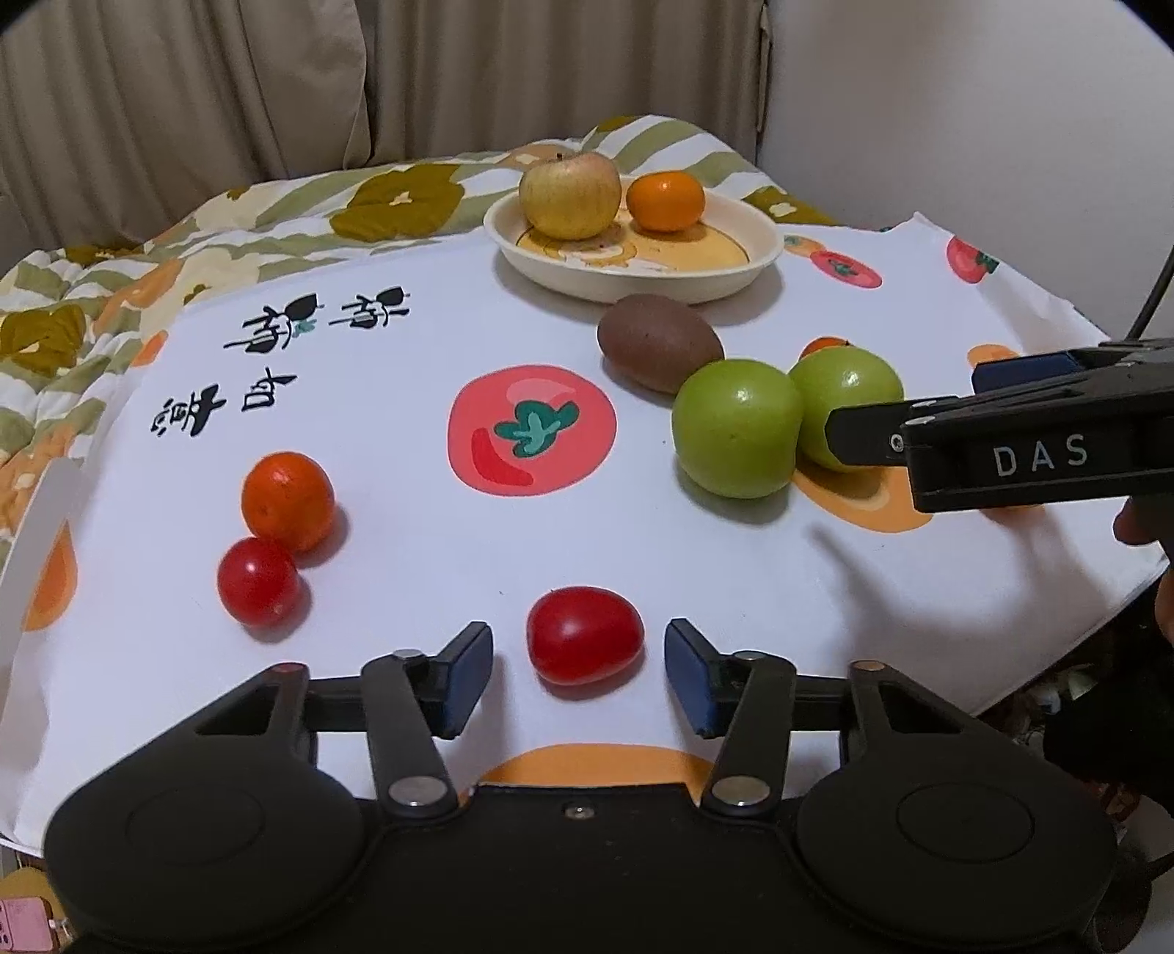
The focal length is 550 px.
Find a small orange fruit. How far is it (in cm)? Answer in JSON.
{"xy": [288, 501], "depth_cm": 17.7}
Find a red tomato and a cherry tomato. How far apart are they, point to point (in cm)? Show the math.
Red tomato: at (585, 635), depth ≈ 15.0 cm
Cherry tomato: at (259, 582), depth ≈ 16.2 cm
Gap in the image plane ≈ 11.1 cm
Depth gap = 16.2 − 15.0 = 1.2 cm
Distance = √(gap in the image plane² + depth gap²) = √(11.1² + 1.2²) = 11.2 cm
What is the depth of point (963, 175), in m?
0.671
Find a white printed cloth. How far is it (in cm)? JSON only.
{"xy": [441, 558], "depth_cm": 19.7}
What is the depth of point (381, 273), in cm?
34.7
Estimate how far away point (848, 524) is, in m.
0.206
